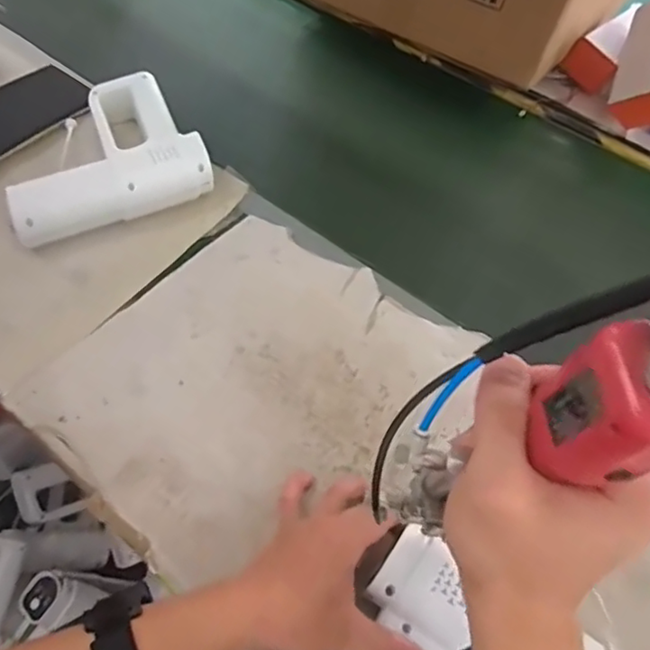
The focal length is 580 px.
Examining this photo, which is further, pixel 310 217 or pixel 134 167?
pixel 310 217

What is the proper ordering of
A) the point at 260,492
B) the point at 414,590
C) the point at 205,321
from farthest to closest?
the point at 205,321 → the point at 260,492 → the point at 414,590

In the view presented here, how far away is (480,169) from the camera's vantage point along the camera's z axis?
87.1 centimetres

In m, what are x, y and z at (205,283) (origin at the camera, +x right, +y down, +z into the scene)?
(-0.123, -0.043, 0.587)

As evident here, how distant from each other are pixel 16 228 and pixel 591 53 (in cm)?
77.8

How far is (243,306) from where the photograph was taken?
57.9 cm

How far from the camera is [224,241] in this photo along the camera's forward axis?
62.0 centimetres

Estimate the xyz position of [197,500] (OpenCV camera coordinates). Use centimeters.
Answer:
(-10.5, 14.1, 47.7)

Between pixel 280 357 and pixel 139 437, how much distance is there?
14.8 cm

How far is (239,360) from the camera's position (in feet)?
1.807

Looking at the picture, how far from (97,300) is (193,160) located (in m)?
0.176

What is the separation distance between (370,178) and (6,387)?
22.75 inches

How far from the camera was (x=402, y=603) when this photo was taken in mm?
424

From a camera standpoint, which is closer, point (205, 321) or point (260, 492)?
point (260, 492)

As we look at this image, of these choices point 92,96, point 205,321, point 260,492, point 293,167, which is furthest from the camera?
point 293,167

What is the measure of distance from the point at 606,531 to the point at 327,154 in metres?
0.684

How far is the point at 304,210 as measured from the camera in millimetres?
851

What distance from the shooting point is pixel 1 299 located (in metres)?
0.546

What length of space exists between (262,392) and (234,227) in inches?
7.76

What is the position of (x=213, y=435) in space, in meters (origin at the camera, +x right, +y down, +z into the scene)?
(-0.098, 0.094, 0.503)

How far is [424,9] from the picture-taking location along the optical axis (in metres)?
0.772

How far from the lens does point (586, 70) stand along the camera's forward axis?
82.8 cm
